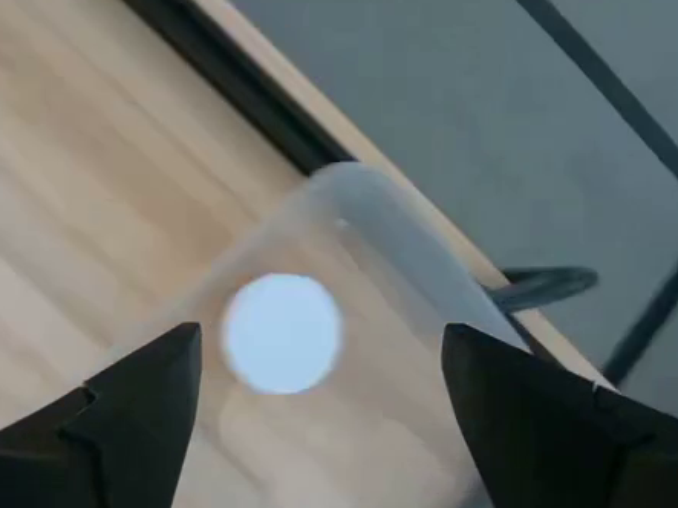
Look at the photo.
1. Need depth of pixel (626,294) from the camera.
1.30 meters.
2. Along the viewing direction, how far away is pixel (492,162)?
1.21 meters.
3. Point to a white cap, then give the depth in metres. If it isn't there, say None.
(283,334), 0.18 meters
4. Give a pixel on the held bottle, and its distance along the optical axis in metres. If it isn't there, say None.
None
